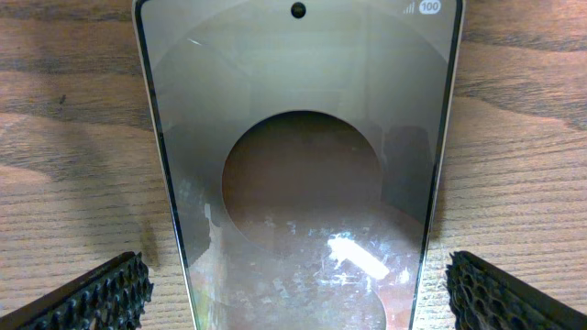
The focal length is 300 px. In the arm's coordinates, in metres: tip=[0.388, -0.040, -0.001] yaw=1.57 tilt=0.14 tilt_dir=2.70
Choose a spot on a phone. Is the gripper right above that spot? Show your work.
Phone: at (300, 87)
Where the gripper would land: (292, 270)
Offset right in the image ≈ 0.001 m
Offset up in the image ≈ 0.057 m
Image right, in the arm's axes = (cos(yaw), sin(yaw)) = (cos(1.57), sin(1.57)) = (0.001, 1.000)
Image up, in the arm's axes = (-sin(yaw), cos(yaw)) = (-1.000, 0.001)
Move = offset right × image right + offset up × image up = 0.001 × (0.001, 1.000) + 0.057 × (-1.000, 0.001) = (-0.057, 0.001) m
Goal = tip + move = (0.388, -0.040) + (-0.057, 0.001) = (0.331, -0.039) m
Distance to move = √((-0.057)² + 0.001²) = 0.057 m
Lined up (within 0.02 m)? 0.057 ≥ 0.02, so no
